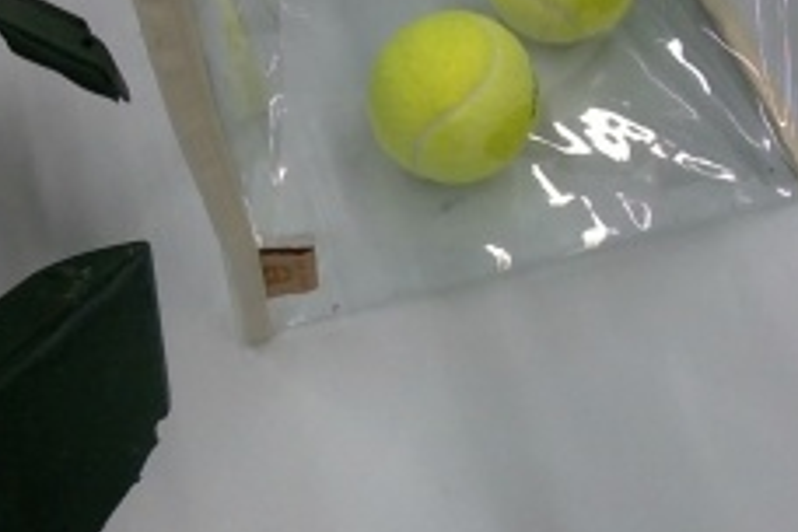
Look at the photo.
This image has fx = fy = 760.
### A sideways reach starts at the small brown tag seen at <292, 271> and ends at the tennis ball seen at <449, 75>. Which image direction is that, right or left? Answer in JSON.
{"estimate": "right"}

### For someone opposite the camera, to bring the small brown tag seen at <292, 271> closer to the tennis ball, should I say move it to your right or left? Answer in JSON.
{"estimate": "left"}

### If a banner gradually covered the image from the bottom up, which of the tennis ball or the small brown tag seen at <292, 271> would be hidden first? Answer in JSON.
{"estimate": "the small brown tag"}

